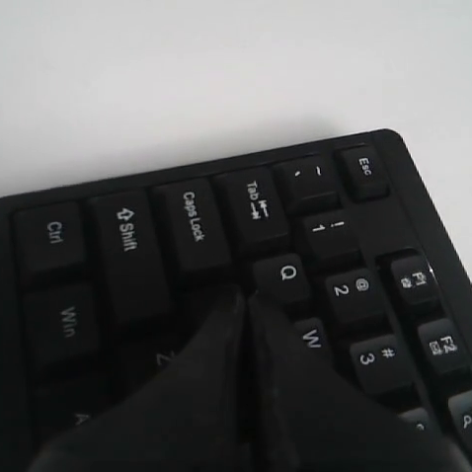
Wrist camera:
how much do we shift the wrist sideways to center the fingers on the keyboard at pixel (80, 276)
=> Left by 0.044 m.
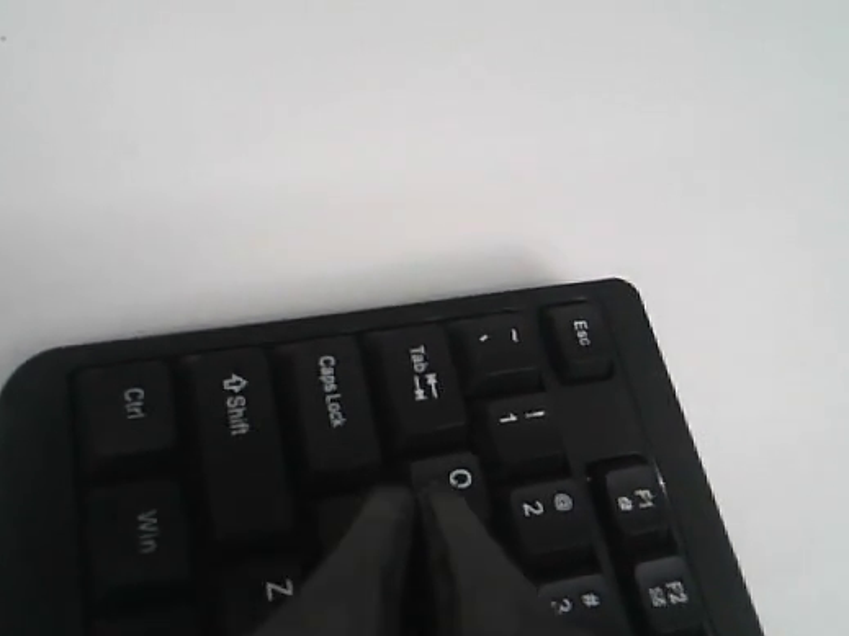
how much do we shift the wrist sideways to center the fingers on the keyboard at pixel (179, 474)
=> Left by 0.043 m.
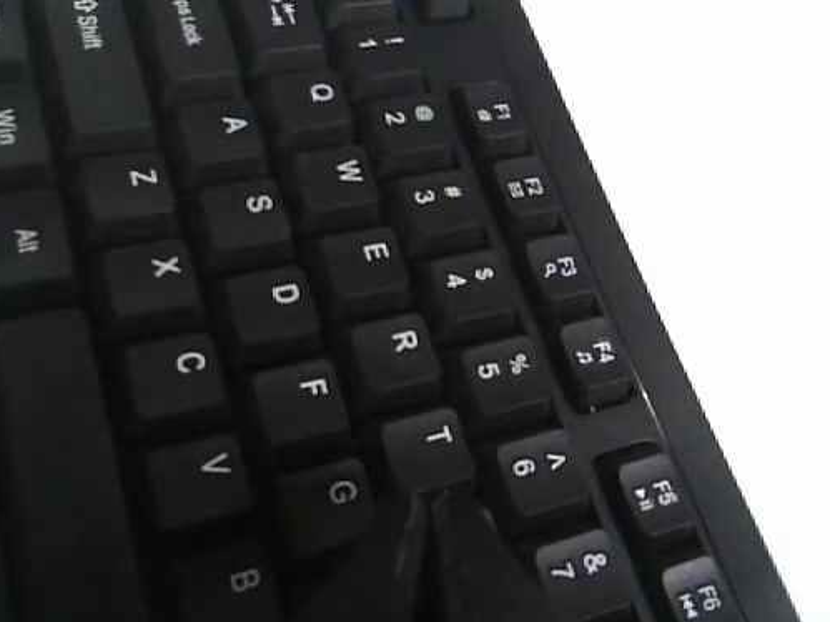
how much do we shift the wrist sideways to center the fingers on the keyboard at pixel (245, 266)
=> Left by 0.032 m.
